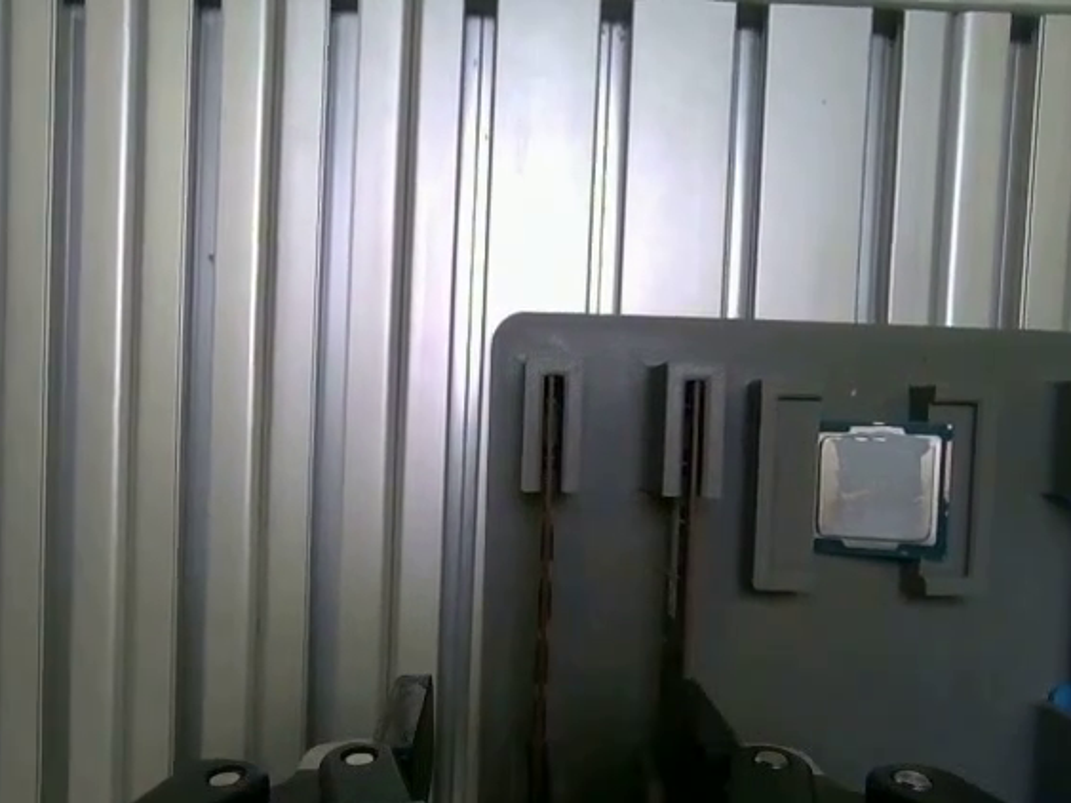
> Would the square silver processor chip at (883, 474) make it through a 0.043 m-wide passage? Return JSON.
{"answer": true}
